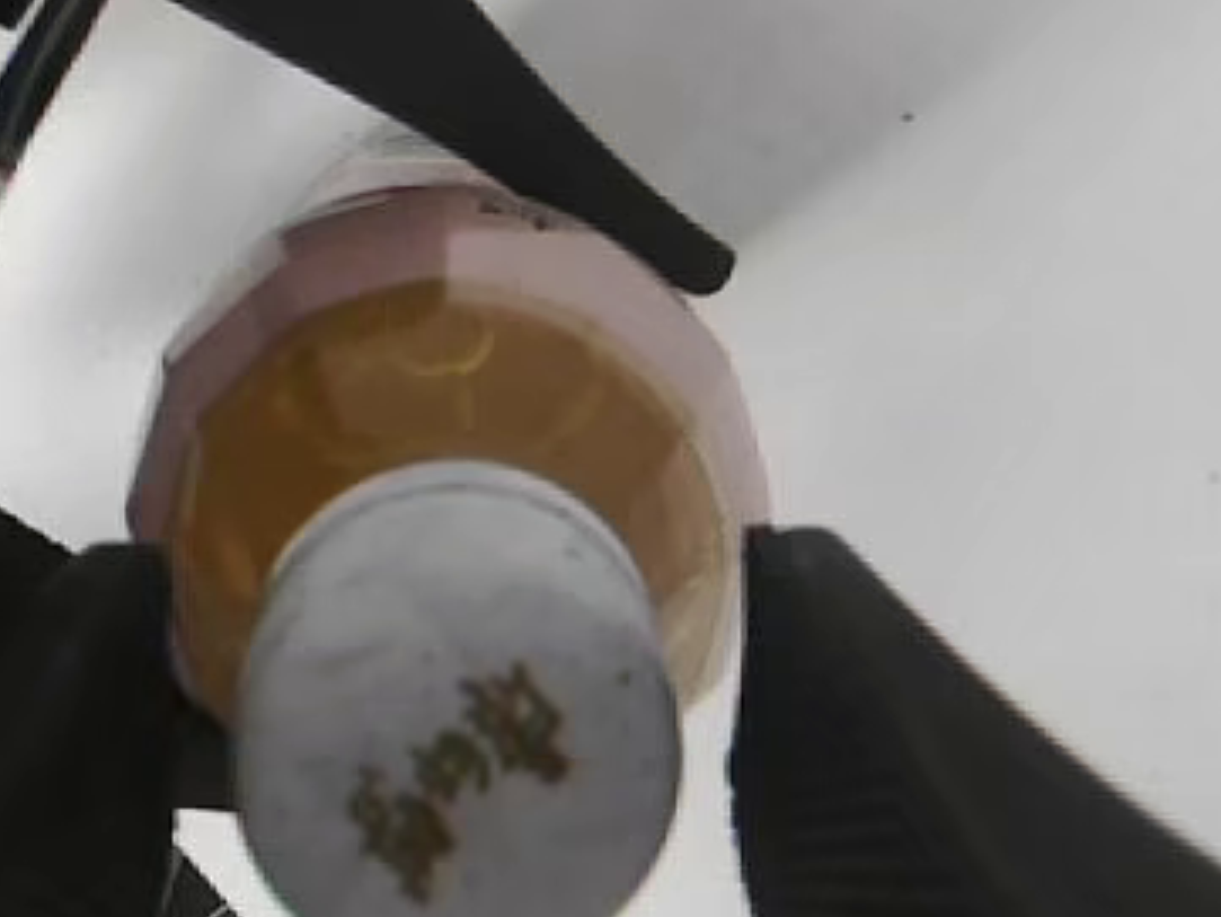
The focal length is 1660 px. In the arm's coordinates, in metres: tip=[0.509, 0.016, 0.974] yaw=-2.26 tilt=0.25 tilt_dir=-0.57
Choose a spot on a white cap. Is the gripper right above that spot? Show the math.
White cap: at (458, 732)
Going straight down, the gripper lands at: (458, 663)
Gap right in the picture ~ 0.000 m
Gap up in the picture ~ 0.005 m, after correcting for the viewing angle (in raw pixels, the point is below the landing spot)
Picture right, in the arm's axes = (cos(yaw), sin(yaw)) = (cos(-2.26), sin(-2.26)) = (-0.636, -0.772)
Picture up, in the arm's axes = (-sin(yaw), cos(yaw)) = (0.772, -0.636)
Move = gap right * picture right + gap up * picture up = 0.000 * (-0.636, -0.772) + 0.005 * (0.772, -0.636) = (0.004, -0.003) m
New position = tip + move = (0.509, 0.016) + (0.004, -0.003) = (0.513, 0.013) m
Distance to move = sqrt(0.004**2 + (-0.003)**2) = 0.005 m
Lined up (within 0.02 m)? 0.005 < 0.02, so yes
